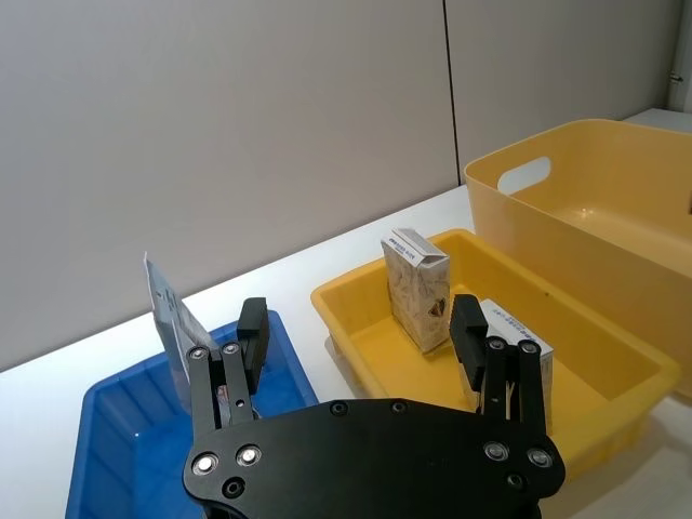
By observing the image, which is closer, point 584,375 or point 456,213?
point 584,375

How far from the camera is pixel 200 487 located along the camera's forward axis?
106 millimetres

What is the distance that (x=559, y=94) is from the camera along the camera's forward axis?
71.3 cm

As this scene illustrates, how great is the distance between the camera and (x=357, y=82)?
1.852 ft

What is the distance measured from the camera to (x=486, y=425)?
0.119m

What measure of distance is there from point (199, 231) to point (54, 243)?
16.2 centimetres

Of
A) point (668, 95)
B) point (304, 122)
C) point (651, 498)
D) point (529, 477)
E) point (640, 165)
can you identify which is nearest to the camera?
point (529, 477)

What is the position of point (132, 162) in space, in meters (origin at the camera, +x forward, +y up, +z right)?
(0.485, 0.113, -0.244)

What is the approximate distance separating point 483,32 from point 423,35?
3.99 inches

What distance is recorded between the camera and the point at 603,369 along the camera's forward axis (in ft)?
1.088

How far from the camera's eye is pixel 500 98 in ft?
2.201

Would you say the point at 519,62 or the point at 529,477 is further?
the point at 519,62

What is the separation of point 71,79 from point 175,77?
0.329ft

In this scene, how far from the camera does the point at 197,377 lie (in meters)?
0.143

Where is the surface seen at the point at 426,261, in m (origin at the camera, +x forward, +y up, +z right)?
(0.354, 0.000, 0.068)

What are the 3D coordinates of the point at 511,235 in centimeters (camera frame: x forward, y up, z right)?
(41.9, 2.5, 16.5)

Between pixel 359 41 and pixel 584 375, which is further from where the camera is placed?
pixel 359 41

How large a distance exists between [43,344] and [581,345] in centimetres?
60.4

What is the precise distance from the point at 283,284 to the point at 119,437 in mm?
254

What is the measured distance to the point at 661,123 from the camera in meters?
0.750

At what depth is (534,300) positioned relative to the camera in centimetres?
38.1

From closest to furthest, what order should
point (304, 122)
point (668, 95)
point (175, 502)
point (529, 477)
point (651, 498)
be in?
point (529, 477) < point (651, 498) < point (175, 502) < point (304, 122) < point (668, 95)
